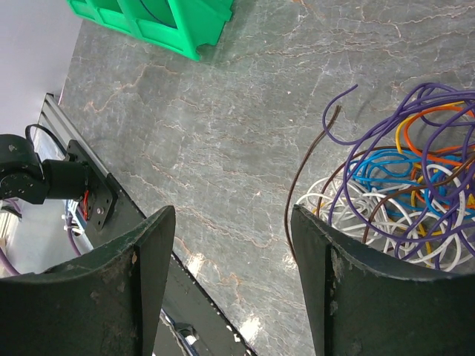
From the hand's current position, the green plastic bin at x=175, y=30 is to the left.
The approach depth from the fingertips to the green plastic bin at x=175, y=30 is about 22.6 cm.
